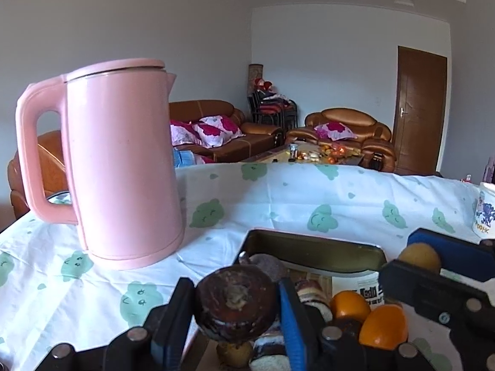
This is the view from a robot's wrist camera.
Which way should I push the dark brown round fruit @ <236, 299> to get it farther from the pink electric kettle: left or right, from the camera's view?
Answer: right
At the same range, which of the pink electric kettle or the dark brown round fruit @ <236, 299> would return more points to a depth camera?
Answer: the pink electric kettle
Suppose a caption reads 'the pink electric kettle appears on the right side of the dark brown round fruit @ <236, 299>'. Is the caption correct?
Answer: no
With a single light equally far from each, which of the pink electric kettle or the dark brown round fruit @ <236, 299> would shade a bigger patch of the surface behind it?
Answer: the pink electric kettle
In a camera coordinate system whose z axis points into the scene, would the dark brown round fruit @ <236, 299> sit at a lower z than the pink electric kettle?
Answer: yes
Scanning this photo from top to bottom, which do you reach first, the pink electric kettle or the dark brown round fruit @ <236, 299>?
Answer: the pink electric kettle
